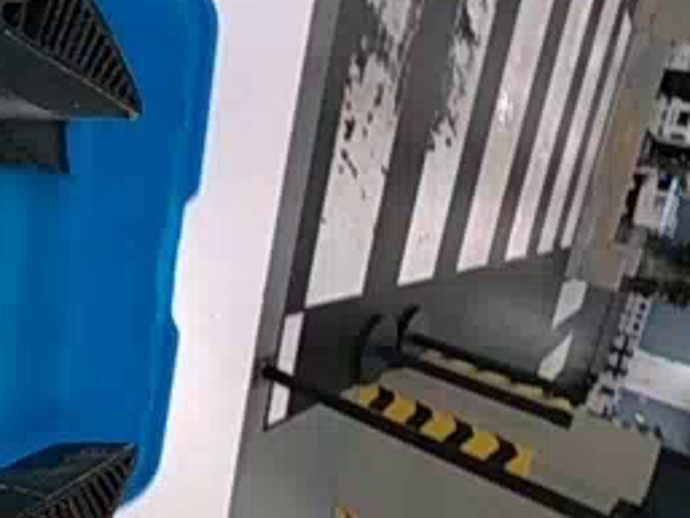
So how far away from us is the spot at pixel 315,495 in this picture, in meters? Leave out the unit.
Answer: 2.57
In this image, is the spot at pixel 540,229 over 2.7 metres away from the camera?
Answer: Yes
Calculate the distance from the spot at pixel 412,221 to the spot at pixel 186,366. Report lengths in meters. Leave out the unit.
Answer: 2.20
